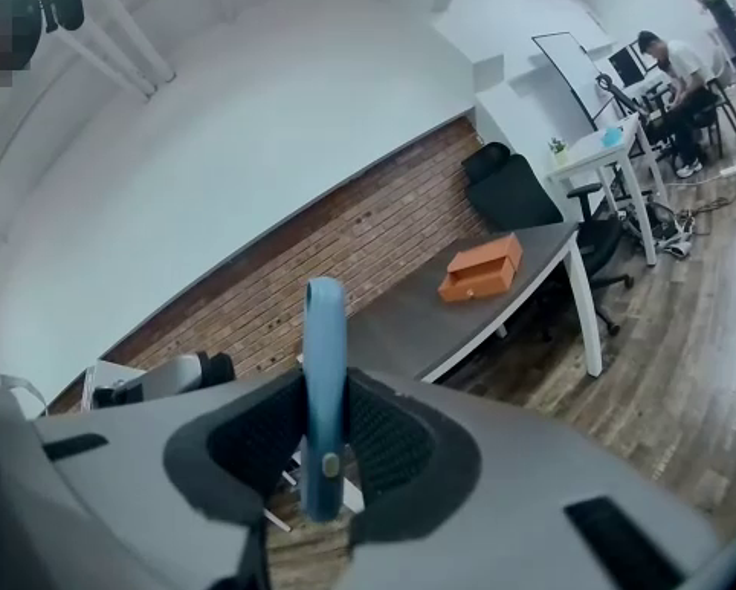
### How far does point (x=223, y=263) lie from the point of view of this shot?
Approximately 1166 millimetres

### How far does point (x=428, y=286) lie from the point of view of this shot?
Approximately 1068 millimetres

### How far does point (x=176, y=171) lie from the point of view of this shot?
Approximately 898 millimetres

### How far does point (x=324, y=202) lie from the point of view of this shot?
Approximately 1239 millimetres

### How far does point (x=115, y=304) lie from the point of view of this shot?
Approximately 922 millimetres

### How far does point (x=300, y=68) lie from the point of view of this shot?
Approximately 953 millimetres

